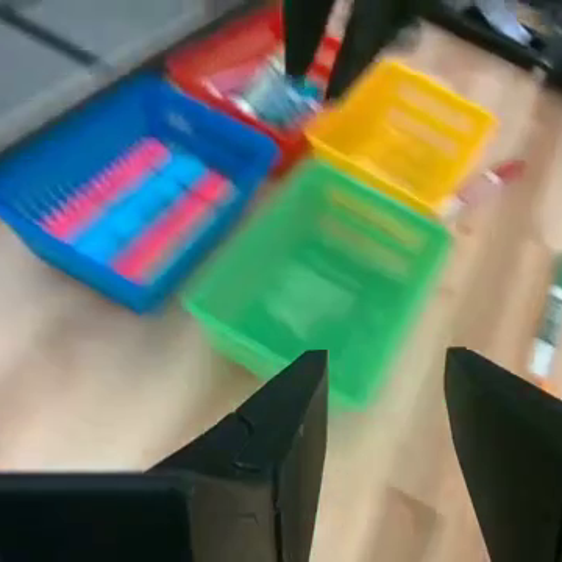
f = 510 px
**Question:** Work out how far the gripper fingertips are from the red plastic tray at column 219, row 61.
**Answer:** 39.5cm

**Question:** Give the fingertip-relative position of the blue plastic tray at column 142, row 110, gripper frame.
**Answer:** 15.9cm to the left, 5.1cm up, 29.2cm forward

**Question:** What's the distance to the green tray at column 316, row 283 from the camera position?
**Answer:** 36.7cm

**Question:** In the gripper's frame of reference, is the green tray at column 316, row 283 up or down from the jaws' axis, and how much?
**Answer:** 6.8cm down

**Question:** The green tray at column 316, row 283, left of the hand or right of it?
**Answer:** left

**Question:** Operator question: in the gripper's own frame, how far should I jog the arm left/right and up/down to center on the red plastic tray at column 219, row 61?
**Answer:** 11.8cm to the left, 8.8cm up

